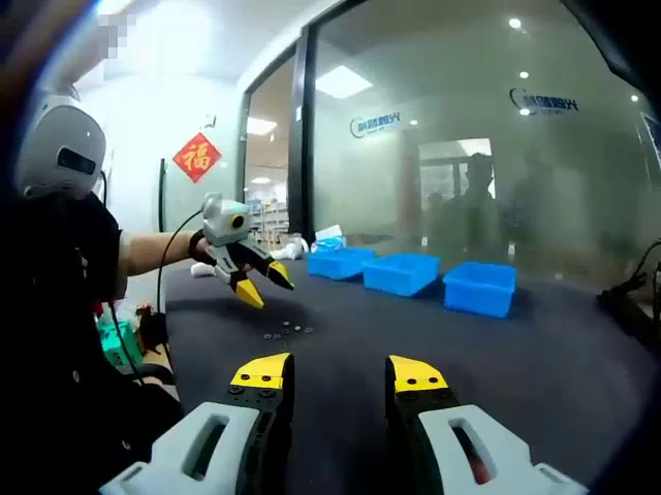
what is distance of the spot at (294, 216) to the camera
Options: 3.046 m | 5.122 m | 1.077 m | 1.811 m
1.077 m
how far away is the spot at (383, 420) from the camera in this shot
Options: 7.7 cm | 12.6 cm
12.6 cm
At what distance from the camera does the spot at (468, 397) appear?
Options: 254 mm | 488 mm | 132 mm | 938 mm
132 mm
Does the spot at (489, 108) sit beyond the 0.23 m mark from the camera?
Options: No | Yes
Yes
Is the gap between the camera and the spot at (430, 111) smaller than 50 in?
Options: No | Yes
Yes
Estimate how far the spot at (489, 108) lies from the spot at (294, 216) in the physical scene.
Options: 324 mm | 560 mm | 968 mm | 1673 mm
968 mm
